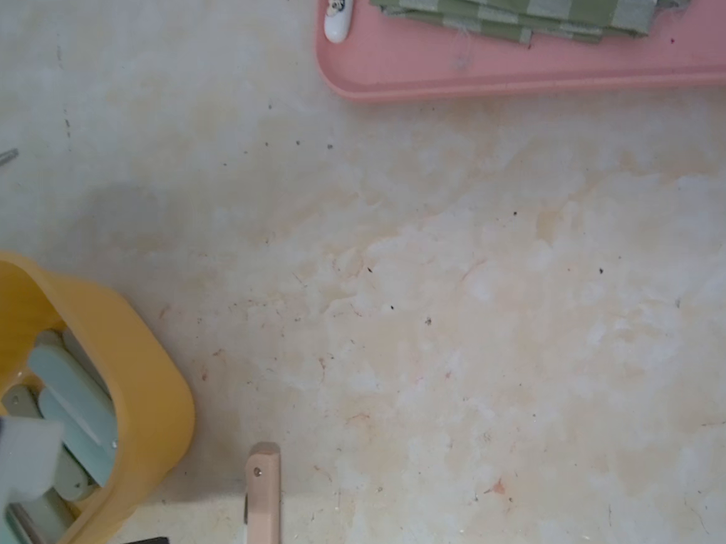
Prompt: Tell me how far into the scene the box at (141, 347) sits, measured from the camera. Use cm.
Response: approximately 30.0 cm

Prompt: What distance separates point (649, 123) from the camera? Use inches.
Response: approximately 8.8 in

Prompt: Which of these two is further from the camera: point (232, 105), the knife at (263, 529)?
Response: point (232, 105)

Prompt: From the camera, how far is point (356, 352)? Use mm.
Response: approximately 272 mm

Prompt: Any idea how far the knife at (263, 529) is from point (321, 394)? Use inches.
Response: approximately 3.5 in

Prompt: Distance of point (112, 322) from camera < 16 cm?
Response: no

